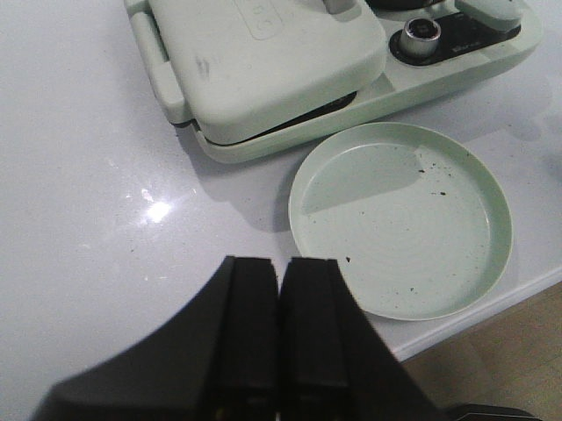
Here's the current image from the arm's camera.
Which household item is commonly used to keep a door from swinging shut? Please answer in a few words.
A doorstop
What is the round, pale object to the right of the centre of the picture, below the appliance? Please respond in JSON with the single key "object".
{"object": "plate"}
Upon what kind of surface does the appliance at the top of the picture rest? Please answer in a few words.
A glossy white tabletop
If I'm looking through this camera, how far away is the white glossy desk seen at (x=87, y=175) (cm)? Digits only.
41.4
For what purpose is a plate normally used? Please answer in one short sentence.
A plate is normally used for holding and serving food.
